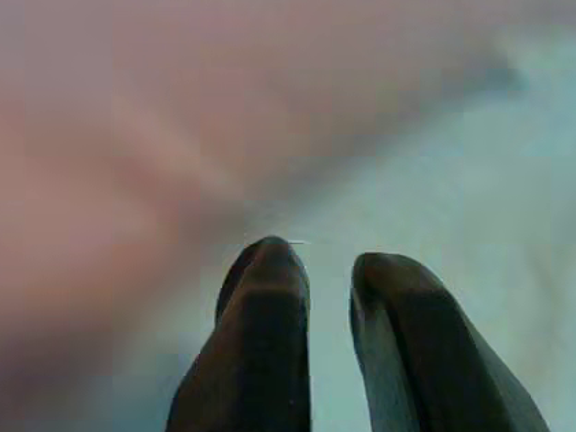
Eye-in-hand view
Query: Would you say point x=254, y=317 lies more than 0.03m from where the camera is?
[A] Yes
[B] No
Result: [A] Yes
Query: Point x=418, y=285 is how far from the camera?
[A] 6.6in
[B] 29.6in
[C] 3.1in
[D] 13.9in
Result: [C] 3.1in
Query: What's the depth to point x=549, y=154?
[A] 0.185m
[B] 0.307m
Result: [B] 0.307m
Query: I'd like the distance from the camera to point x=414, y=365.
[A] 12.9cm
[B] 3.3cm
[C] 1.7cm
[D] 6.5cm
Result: [D] 6.5cm
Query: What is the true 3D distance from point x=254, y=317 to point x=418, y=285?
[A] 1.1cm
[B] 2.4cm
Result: [B] 2.4cm
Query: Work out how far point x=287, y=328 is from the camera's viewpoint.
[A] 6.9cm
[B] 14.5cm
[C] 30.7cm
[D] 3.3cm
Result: [A] 6.9cm
